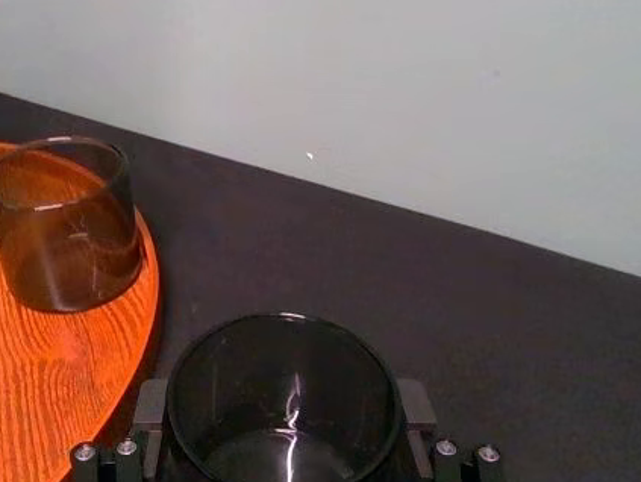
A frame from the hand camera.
Prompt: whats closer to the camera the surface at x=70, y=109 or the surface at x=140, y=326
Response: surface at x=140, y=326

Prompt: If I'm looking through this camera, how far away is the surface at x=599, y=94? Answer in centimetres.
Response: 29.7

Prompt: What depth does the camera see the surface at x=197, y=59 at? Answer in centimetres.
Response: 38.8

Prompt: What depth would a depth sensor at the camera report for the surface at x=529, y=237? Answer in centimetres.
Response: 34.8

